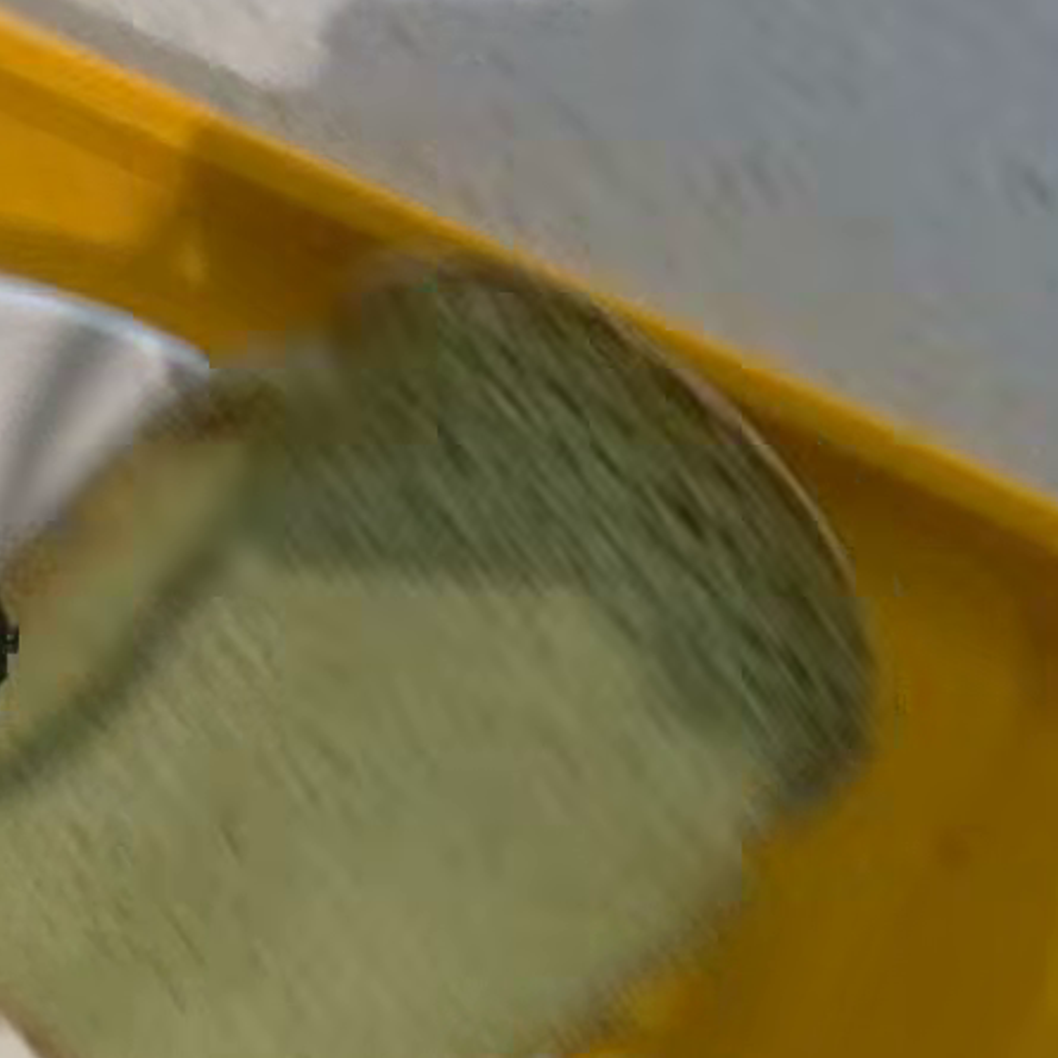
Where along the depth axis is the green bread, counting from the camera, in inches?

8.1 in.

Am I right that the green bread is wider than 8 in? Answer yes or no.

No.

